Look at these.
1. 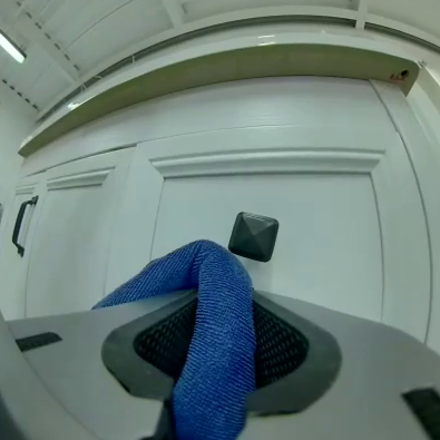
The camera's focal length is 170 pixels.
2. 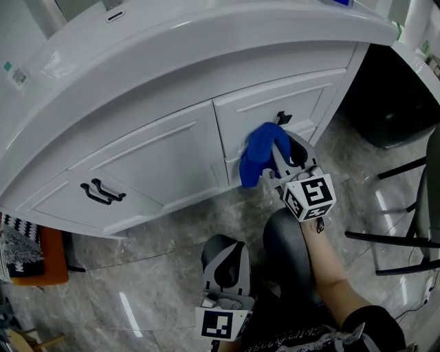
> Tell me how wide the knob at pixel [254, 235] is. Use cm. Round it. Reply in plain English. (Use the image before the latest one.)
It's about 3 centimeters across.
